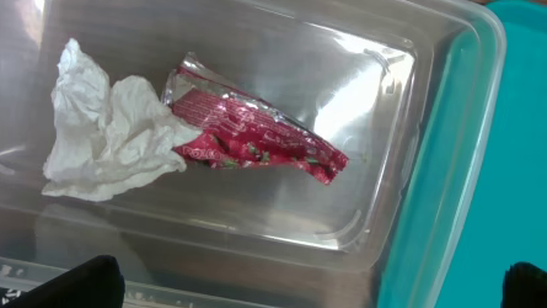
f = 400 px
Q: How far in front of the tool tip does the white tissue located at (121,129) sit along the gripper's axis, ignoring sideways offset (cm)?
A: 14.5 centimeters
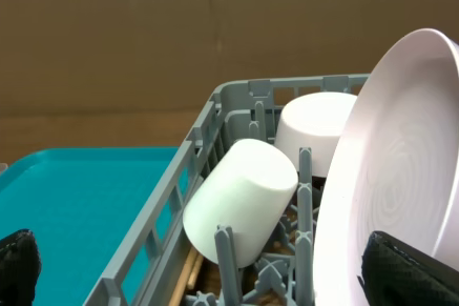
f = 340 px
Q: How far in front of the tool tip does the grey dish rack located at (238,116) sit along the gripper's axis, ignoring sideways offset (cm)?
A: 36.2 centimeters
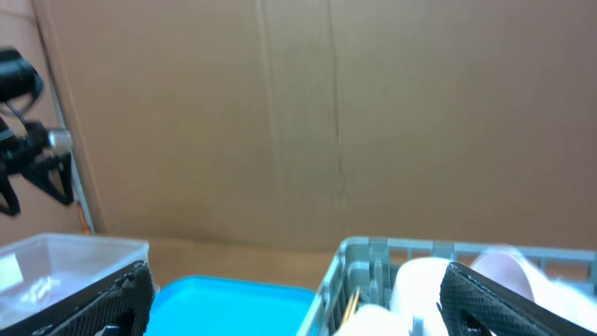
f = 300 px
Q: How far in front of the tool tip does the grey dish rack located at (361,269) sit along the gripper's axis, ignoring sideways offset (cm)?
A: 30.9 centimeters
